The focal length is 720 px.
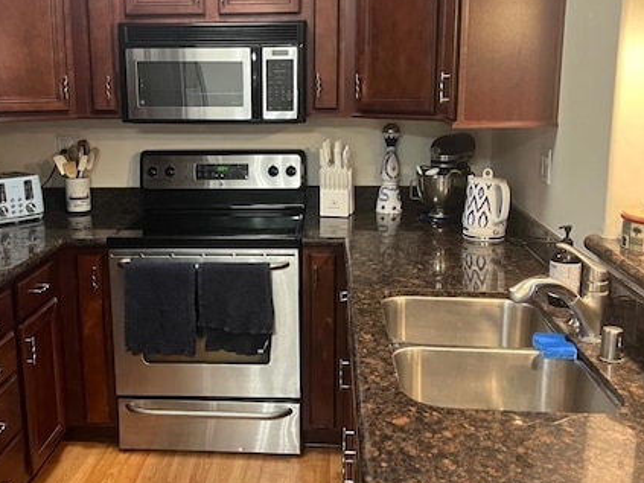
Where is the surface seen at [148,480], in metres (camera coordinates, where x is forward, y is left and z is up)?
(2.74, 0.67, -0.91)

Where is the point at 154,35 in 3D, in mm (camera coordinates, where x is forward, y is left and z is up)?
(2886, 690, 848)

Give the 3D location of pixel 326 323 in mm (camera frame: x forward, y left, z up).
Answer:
(2827, -15, -319)

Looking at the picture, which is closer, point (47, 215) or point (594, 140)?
point (594, 140)

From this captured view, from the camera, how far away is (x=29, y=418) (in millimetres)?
2502

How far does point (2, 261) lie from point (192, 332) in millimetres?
754

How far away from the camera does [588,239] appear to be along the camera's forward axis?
1930mm

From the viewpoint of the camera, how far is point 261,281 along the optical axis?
272 cm

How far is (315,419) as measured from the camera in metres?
2.92

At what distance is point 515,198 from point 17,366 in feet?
6.39

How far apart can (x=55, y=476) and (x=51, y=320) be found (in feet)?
1.99

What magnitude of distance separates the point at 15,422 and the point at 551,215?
6.30ft

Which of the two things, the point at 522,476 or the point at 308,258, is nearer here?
the point at 522,476

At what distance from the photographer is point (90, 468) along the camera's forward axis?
2800 mm

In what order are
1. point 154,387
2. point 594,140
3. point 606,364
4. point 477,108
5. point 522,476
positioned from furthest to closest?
1. point 154,387
2. point 477,108
3. point 594,140
4. point 606,364
5. point 522,476

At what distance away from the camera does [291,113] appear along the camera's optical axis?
2.94 metres

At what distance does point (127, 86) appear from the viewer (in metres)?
2.92

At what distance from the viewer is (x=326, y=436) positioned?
2.96 meters

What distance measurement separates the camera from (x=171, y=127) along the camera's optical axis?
332 centimetres

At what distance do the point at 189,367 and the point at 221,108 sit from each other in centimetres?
106

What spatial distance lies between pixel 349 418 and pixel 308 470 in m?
0.74

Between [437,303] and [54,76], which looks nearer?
[437,303]

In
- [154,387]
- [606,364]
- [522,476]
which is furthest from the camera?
[154,387]
